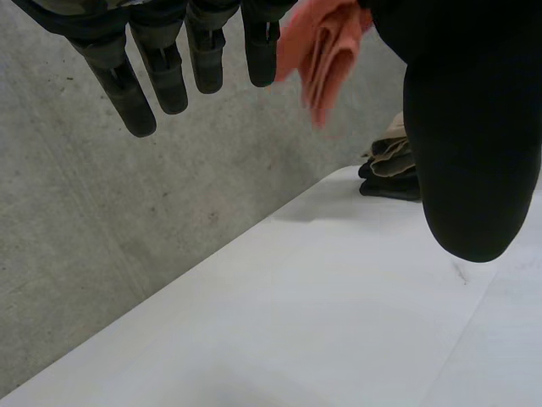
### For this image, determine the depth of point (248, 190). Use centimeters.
81.4

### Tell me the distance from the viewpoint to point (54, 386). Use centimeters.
49.8

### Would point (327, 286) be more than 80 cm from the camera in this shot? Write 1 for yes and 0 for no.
0

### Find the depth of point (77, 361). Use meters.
0.539

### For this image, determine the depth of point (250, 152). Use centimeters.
81.5

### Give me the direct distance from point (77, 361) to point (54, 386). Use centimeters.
4.6

